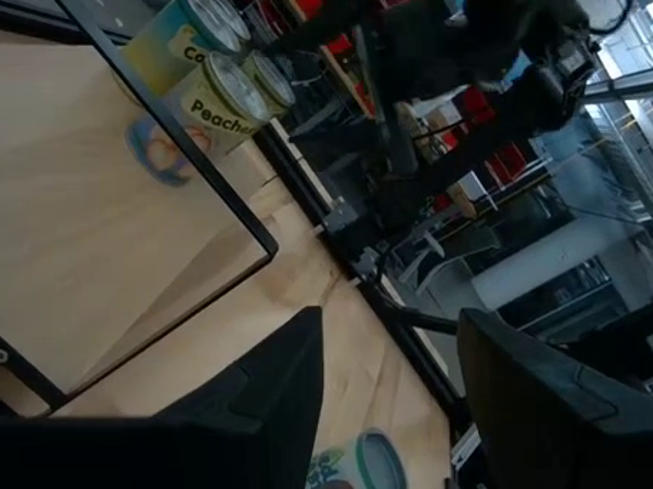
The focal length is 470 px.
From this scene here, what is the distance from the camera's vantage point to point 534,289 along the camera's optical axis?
4223mm

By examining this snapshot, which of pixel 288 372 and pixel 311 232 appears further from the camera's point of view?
pixel 311 232

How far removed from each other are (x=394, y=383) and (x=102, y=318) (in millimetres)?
522

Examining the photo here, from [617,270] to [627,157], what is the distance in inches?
39.91

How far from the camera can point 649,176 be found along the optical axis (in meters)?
3.78

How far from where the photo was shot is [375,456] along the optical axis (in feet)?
1.26

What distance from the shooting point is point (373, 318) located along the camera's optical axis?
2.596 feet

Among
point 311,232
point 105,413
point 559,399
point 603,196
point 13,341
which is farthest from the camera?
point 603,196

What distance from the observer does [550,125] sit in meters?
0.62

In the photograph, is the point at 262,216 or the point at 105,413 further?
the point at 262,216

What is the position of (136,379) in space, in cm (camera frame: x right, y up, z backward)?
(-13.3, -9.5, -33.3)

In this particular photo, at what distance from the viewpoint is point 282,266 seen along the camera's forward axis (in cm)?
61.6

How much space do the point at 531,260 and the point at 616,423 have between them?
14.863 ft

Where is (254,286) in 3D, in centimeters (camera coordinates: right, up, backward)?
(-8.1, -4.8, -53.0)

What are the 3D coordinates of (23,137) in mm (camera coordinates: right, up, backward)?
(-194, 68, -308)

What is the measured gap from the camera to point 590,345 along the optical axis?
0.67 m

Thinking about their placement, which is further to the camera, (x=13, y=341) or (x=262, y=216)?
(x=262, y=216)

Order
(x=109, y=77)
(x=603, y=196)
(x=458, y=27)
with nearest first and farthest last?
(x=458, y=27)
(x=109, y=77)
(x=603, y=196)

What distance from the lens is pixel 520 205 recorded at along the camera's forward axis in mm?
4115

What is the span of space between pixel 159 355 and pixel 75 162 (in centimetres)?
15.3

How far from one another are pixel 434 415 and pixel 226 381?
79.1cm

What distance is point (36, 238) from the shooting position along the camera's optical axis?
10.79 inches

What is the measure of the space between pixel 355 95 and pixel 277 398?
2.81 metres
